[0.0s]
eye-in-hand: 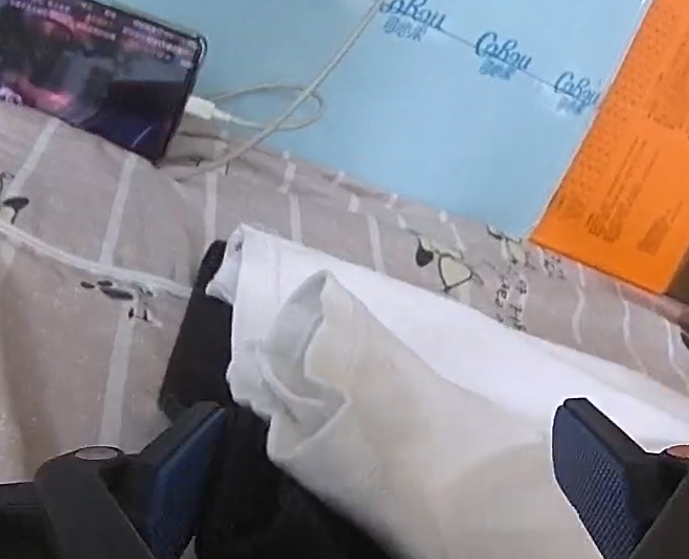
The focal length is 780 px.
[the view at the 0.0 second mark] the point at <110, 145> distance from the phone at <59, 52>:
5.8 cm
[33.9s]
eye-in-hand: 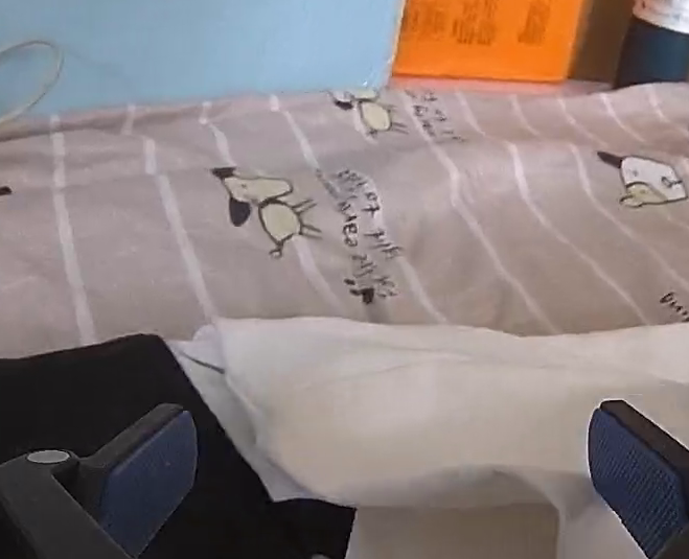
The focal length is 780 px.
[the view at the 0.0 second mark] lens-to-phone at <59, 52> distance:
38.4 cm
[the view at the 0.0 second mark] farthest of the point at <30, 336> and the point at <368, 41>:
The point at <368, 41>
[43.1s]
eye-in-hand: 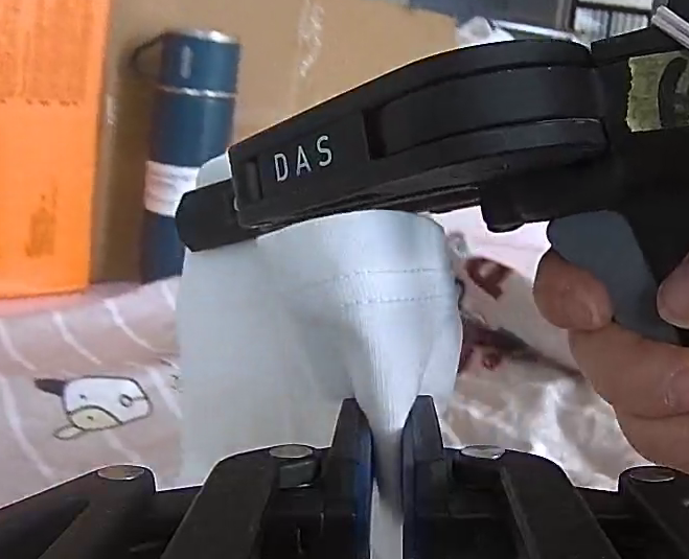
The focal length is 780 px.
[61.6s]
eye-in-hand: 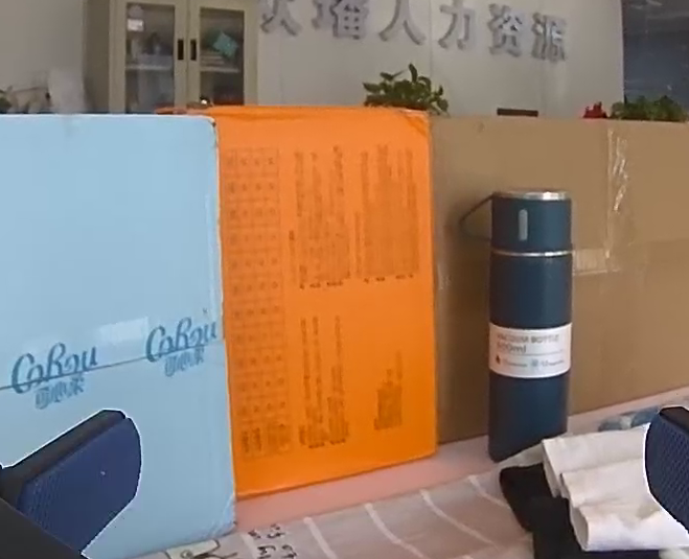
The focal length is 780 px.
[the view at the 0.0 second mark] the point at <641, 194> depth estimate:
71.4 cm
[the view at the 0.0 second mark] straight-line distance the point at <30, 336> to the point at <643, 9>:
55.3 cm
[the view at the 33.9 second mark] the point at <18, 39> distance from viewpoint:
34.9 cm
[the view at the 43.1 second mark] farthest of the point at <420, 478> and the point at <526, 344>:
The point at <526, 344>
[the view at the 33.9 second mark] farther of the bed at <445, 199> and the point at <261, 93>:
The point at <261, 93>
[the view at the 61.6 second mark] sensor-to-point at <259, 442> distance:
57.4 cm
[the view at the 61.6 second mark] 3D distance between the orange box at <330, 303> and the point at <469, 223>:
13.8 cm
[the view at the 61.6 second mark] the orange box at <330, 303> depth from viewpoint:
58.9 cm
